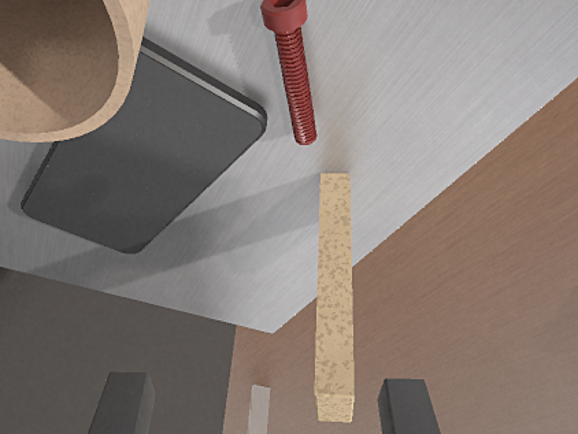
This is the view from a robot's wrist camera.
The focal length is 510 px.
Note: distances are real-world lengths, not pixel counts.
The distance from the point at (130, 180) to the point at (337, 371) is 13.6 cm.
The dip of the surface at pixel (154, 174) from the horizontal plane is 0 deg.
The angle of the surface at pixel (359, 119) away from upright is 90 deg.
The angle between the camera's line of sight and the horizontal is 35 deg.
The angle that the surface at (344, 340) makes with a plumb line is 0 deg.
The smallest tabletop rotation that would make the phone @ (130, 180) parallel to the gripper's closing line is 56 deg.
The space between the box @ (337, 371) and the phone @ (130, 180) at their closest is 4.0 cm.
